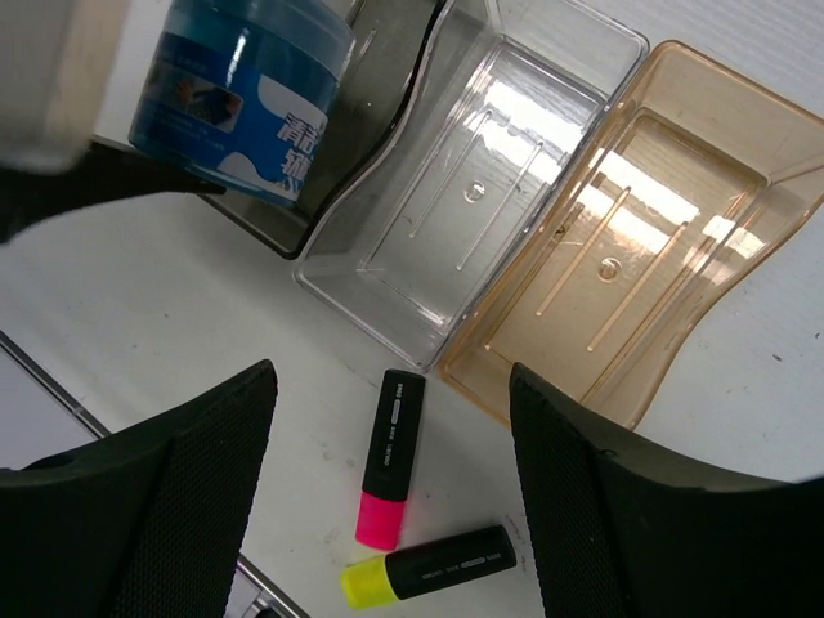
Operator: How far does the pink-cap marker at (388,477) extend at its longest? Round it. Answer in a sentence.
Robot: The true length of the pink-cap marker at (388,477), not its pixel size, is 11cm.
Operator: Can you tell whether the pink-cap marker at (388,477) is broader than 3.7cm?
Robot: No
